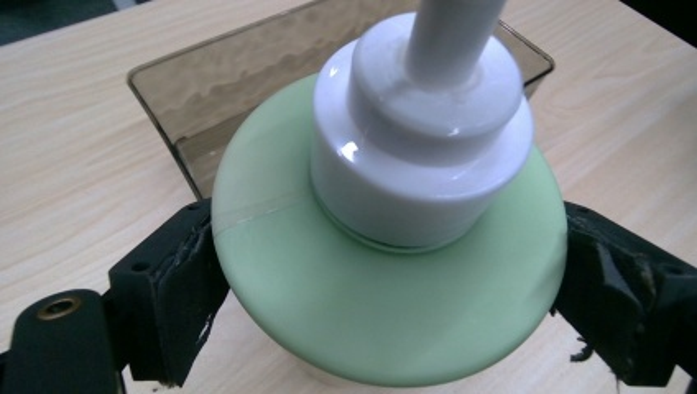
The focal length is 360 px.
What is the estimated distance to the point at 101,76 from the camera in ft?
1.08

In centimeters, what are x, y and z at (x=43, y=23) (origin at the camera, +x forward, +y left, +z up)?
(118.0, 101.5, 57.8)

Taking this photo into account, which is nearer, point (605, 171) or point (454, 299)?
point (454, 299)

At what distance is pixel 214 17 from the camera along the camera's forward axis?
377 mm

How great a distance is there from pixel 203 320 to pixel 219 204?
2.5 centimetres

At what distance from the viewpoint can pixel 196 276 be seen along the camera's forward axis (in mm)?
74

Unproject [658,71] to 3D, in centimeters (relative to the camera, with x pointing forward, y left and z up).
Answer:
(38.1, -33.3, 13.6)

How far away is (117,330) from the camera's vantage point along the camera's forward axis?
0.06 m

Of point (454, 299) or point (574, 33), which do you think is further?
point (574, 33)

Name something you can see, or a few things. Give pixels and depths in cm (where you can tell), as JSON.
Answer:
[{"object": "pump", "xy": [420, 164]}, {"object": "tray", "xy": [189, 107], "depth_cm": 28.1}]

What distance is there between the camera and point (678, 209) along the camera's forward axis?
0.30m

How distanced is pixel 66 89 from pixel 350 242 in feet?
1.21

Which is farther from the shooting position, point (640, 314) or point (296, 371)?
point (296, 371)

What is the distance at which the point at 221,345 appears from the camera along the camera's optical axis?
0.746ft

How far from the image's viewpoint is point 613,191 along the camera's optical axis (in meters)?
0.30

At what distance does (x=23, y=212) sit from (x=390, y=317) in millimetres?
315

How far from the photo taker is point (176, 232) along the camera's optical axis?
76 mm

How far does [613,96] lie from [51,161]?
0.52 metres
